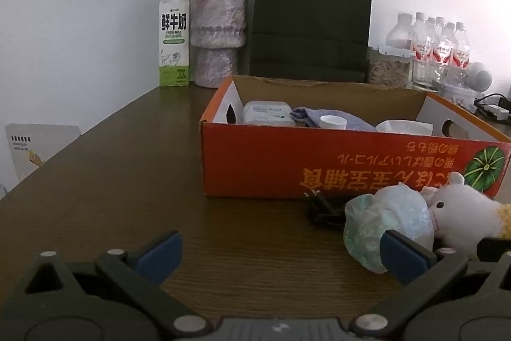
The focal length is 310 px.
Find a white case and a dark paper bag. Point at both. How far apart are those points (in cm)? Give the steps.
White case: pixel (268, 113), depth ≈ 38.2 cm
Dark paper bag: pixel (313, 15), depth ≈ 61.7 cm
Gap in the image plane ≈ 26.3 cm
Depth gap = 61.7 - 38.2 = 23.5 cm
Distance = sqrt(gap in the image plane^2 + depth gap^2) = sqrt(26.3^2 + 23.5^2) = 35.3 cm
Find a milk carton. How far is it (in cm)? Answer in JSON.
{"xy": [175, 38], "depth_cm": 65.8}
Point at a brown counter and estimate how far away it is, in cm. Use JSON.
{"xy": [118, 177], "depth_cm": 30.4}
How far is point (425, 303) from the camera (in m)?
0.065
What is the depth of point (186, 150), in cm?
37.9
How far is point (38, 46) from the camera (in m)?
0.741
